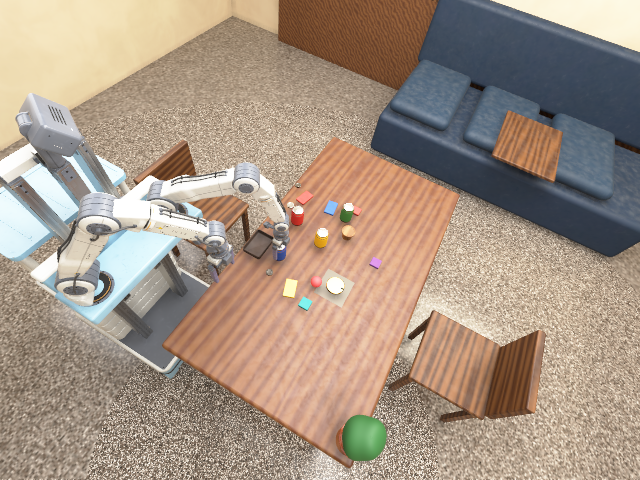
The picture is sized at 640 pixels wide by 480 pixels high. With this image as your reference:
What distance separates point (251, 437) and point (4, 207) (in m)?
1.623

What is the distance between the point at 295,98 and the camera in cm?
363.0

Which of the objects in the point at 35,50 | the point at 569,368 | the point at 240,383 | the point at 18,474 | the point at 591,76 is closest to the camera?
the point at 240,383

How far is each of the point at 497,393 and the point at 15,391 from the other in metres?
2.645

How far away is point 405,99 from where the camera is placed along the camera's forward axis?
2.934m

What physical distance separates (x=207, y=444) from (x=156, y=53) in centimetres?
388.8

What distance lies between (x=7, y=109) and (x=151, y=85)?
4.041ft

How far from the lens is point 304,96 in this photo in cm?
366.9

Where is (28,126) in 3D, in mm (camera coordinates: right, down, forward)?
(-708, -275, 800)

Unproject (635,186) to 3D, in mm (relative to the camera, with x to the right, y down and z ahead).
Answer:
(2730, -463, 2851)

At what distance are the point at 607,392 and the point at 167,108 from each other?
4363 mm

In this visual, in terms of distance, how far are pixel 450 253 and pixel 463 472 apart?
1518 millimetres

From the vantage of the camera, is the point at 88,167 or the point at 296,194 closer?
the point at 88,167

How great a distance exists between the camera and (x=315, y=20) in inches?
150.28

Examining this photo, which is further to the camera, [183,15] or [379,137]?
[183,15]

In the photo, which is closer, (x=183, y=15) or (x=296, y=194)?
(x=296, y=194)

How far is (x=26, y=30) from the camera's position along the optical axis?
2.555m

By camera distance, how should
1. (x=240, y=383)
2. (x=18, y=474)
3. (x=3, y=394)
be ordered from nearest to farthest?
(x=240, y=383) < (x=18, y=474) < (x=3, y=394)

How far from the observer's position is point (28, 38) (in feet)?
8.495

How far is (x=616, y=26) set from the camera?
2760mm

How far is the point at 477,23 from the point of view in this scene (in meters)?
3.020

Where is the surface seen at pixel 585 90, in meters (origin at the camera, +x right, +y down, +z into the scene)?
(2.411, -1.357, 2.992)

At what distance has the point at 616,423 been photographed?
7.142 feet
